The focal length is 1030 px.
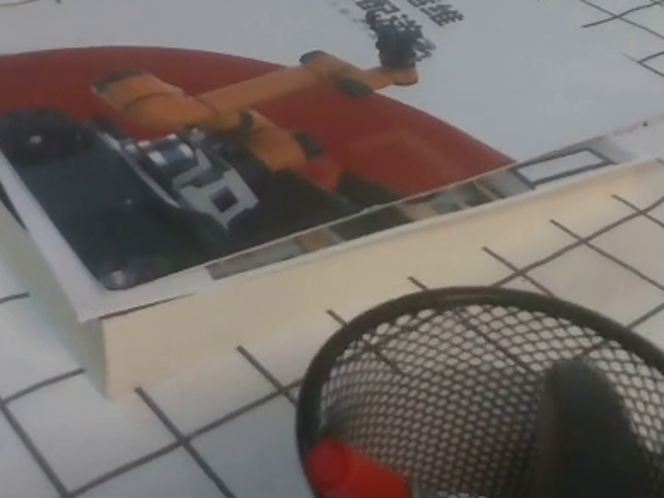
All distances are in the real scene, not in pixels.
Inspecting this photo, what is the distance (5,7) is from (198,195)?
0.859 feet

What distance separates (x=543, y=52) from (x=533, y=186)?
0.379 ft

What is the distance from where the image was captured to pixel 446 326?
262 mm

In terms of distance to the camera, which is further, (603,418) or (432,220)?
(432,220)

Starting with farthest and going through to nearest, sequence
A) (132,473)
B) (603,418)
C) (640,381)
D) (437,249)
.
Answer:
(437,249)
(132,473)
(640,381)
(603,418)

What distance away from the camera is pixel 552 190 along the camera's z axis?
403mm

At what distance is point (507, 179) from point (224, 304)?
0.126 meters

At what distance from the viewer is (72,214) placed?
367 mm

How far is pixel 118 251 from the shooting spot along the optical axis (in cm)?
35.2

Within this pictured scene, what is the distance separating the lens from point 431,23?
0.505 m

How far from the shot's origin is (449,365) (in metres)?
0.265

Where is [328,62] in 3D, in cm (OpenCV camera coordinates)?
(-0.2, -8.5, 46.8)

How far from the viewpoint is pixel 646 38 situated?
23.88 inches

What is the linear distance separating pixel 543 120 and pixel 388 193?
9.4cm

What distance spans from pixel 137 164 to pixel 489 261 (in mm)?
146

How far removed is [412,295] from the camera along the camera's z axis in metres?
0.252

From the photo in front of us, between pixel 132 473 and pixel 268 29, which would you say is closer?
pixel 132 473

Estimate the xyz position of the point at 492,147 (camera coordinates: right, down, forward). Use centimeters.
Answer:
(6.6, -4.2, 42.1)

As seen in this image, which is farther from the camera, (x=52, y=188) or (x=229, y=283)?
(x=52, y=188)

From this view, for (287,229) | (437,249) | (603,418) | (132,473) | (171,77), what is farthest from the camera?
(171,77)

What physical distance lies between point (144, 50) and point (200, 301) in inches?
6.55

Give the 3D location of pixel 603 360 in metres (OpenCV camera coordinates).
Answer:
(0.066, 0.027, 0.249)

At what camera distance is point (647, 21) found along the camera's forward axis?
62.5 centimetres
